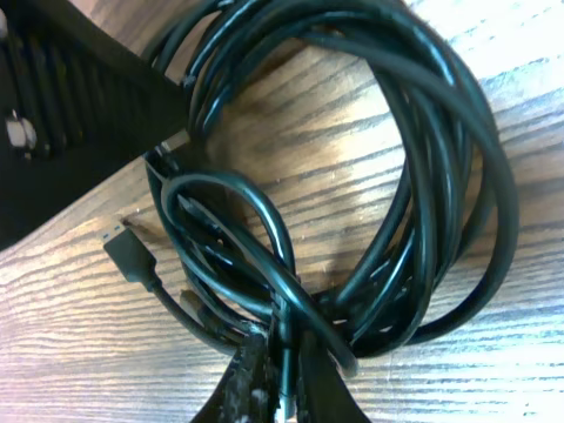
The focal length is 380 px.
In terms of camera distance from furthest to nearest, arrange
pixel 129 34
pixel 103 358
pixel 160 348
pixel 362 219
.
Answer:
1. pixel 103 358
2. pixel 160 348
3. pixel 129 34
4. pixel 362 219

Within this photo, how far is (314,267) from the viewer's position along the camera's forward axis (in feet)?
0.453

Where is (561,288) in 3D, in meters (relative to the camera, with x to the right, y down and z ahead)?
(0.076, 0.021, 0.100)

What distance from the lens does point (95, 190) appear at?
0.643ft

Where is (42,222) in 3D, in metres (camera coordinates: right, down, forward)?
(-0.044, 0.002, 0.072)

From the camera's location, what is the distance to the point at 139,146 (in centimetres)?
10.6

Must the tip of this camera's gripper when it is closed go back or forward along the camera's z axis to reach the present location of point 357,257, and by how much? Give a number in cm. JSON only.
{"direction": "forward", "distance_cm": 3.4}

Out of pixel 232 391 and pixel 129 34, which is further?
pixel 129 34

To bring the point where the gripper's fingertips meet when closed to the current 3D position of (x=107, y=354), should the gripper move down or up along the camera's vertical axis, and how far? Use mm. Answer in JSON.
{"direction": "down", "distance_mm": 46}

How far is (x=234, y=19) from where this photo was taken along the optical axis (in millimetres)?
125

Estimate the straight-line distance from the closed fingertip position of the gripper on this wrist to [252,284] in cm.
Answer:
3.8

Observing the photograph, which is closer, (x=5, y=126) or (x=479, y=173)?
(x=5, y=126)

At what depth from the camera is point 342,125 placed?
0.406ft

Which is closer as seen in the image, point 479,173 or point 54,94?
point 54,94

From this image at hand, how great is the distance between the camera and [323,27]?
11.7 cm

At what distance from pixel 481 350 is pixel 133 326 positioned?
0.535 ft

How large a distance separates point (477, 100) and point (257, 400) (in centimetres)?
8.5

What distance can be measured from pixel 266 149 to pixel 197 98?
3.1 centimetres

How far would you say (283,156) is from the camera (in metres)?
0.137

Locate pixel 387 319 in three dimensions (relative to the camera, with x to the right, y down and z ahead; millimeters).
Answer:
(31, 31, 110)

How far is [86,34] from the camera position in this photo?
0.299ft

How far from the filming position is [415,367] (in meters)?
0.125

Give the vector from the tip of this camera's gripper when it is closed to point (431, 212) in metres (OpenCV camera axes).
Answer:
(0.036, -0.034, 0.003)

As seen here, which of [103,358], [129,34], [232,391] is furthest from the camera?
[103,358]

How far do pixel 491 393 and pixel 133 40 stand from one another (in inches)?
7.45

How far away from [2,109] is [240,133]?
8.6 cm
